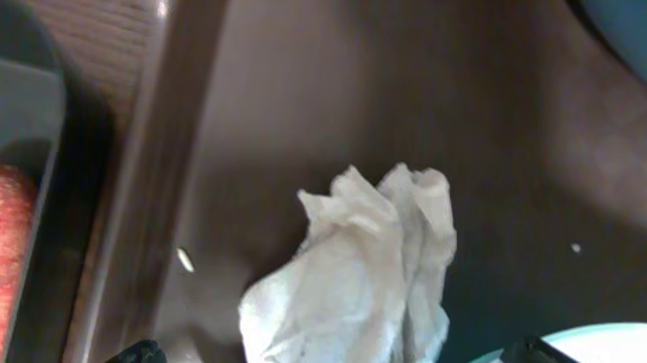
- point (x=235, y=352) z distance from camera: 13.1 cm
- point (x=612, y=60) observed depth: 14.3 cm
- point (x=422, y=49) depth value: 13.9 cm
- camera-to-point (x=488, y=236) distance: 13.8 cm
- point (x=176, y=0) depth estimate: 12.5 cm
